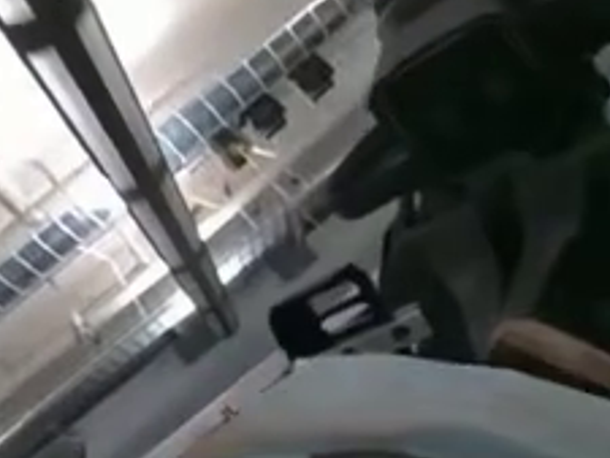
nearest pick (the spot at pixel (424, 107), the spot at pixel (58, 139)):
the spot at pixel (424, 107)
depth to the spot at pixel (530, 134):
0.30m
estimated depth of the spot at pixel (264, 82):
4.52m
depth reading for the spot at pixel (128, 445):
4.90m
